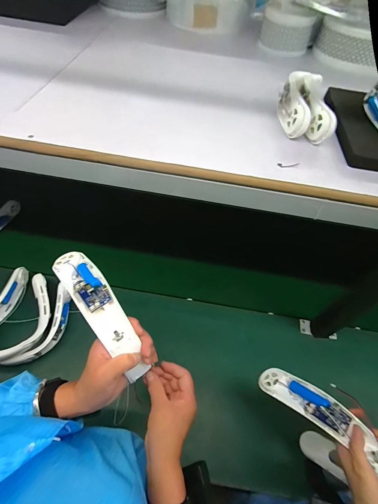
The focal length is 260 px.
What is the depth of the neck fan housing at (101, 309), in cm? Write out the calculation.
Edge pixels: (65, 253), (144, 373)
True size ≈ 22.0 cm
Apparent size = √((144 - 65)² + (373 - 253)²) = 144 px
Depth = focal length · true size / apparent size = 260 · 22.0 / 144 = 39.7 cm
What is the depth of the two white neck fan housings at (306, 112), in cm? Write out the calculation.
Edge pixels: (313, 73), (313, 144)
True size ≈ 12.9 cm
Apparent size = 144 - 73 = 71 px
Depth = focal length · true size / apparent size = 260 · 12.9 / 71 = 47.2 cm
